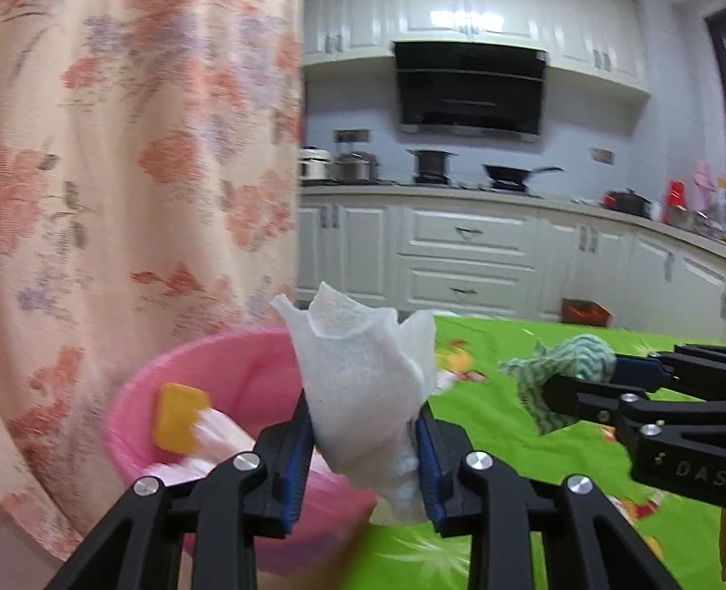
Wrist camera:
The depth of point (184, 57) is 30.5 centimeters.
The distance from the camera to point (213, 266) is 42.3 centimeters.
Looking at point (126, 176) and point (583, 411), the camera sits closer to point (583, 411).
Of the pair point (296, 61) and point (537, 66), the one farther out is point (537, 66).
